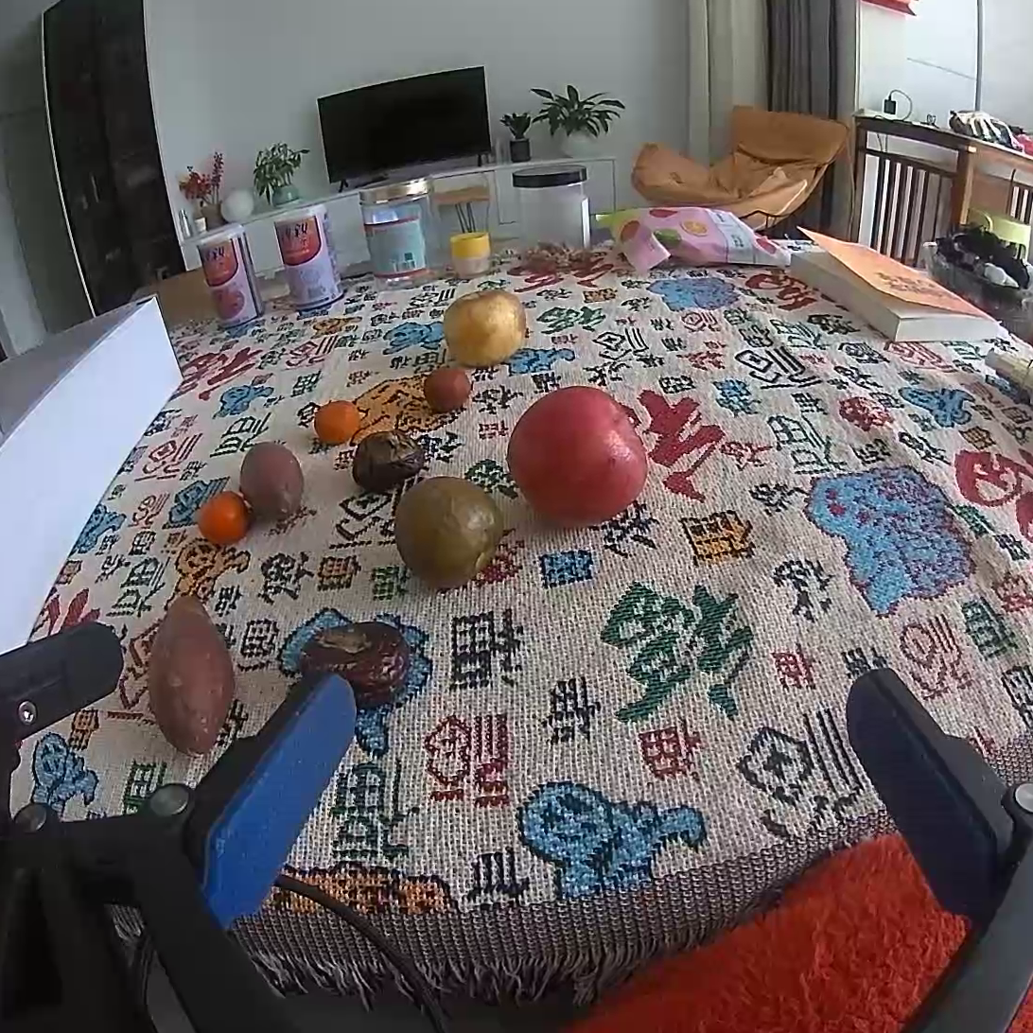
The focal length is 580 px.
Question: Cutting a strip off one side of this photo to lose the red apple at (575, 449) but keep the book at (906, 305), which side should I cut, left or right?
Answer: left

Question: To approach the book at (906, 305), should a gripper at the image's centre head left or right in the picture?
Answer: right

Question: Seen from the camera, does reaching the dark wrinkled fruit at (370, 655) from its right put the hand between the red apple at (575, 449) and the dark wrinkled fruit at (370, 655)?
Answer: yes

